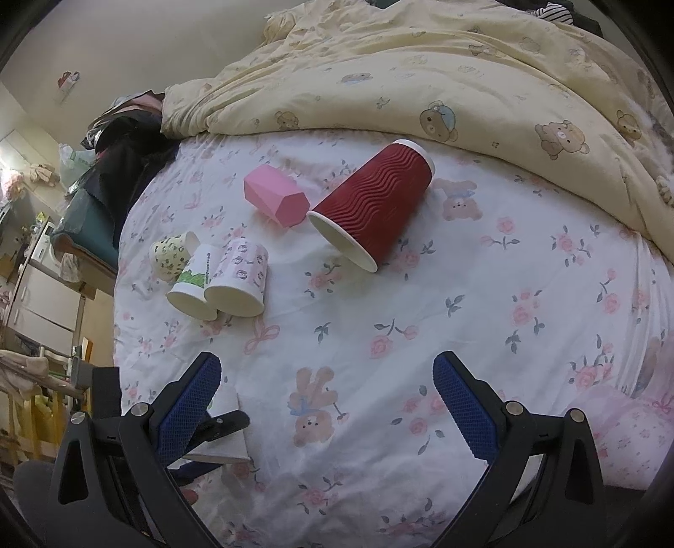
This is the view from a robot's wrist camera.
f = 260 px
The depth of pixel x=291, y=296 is 288 millimeters.
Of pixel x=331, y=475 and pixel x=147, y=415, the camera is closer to pixel x=147, y=415.
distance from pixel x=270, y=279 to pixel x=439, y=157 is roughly 261 millimeters
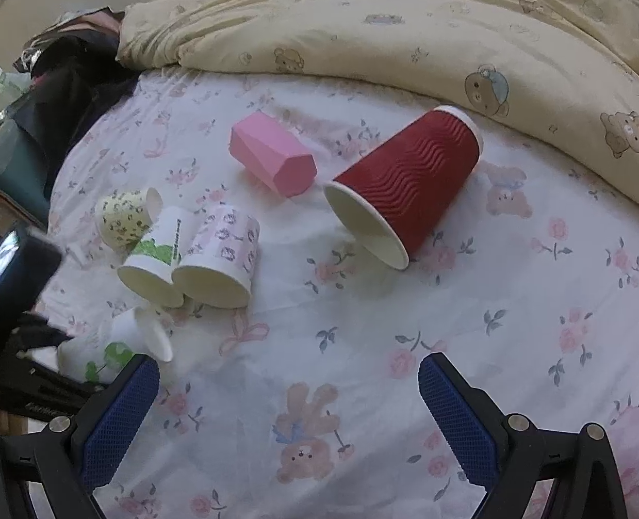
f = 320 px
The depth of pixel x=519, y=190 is 241 millimeters.
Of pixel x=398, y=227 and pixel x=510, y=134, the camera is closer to pixel x=398, y=227.
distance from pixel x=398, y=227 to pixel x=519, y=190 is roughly 142 millimeters
